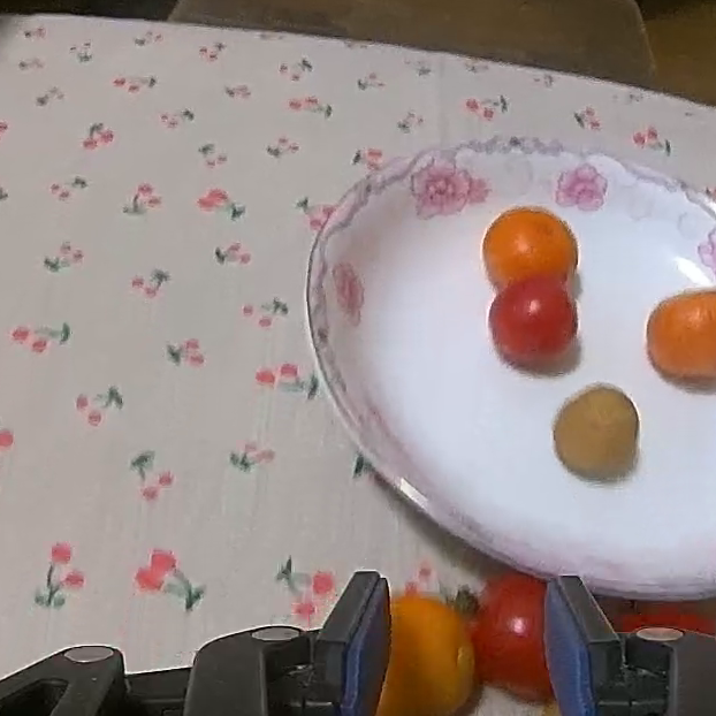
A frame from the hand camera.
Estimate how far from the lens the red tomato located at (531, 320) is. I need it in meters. approximately 0.269 m
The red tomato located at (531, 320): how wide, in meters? approximately 0.028 m
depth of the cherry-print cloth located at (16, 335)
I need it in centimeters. approximately 24.6 cm
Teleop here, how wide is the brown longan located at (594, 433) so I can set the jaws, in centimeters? approximately 2.6 cm
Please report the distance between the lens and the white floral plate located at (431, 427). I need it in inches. approximately 10.0 in
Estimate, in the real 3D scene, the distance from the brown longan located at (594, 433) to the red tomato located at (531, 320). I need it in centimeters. approximately 4.4 cm
